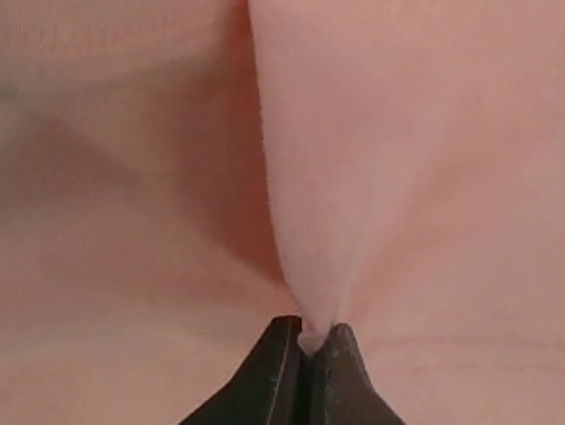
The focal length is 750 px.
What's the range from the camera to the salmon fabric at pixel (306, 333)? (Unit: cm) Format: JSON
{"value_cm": 13.2}
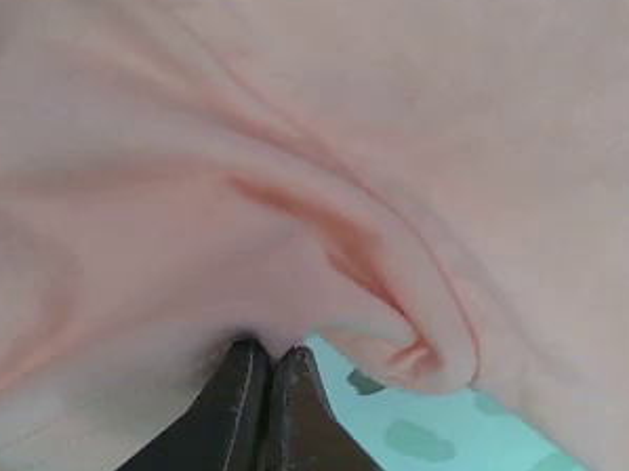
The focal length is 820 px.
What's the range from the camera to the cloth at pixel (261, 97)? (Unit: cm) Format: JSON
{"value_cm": 17.7}
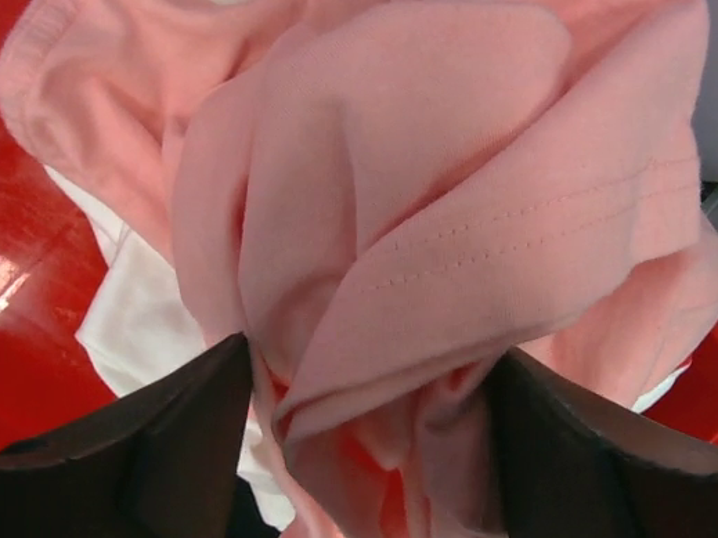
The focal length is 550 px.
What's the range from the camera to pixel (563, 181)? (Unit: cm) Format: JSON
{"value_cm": 10.8}
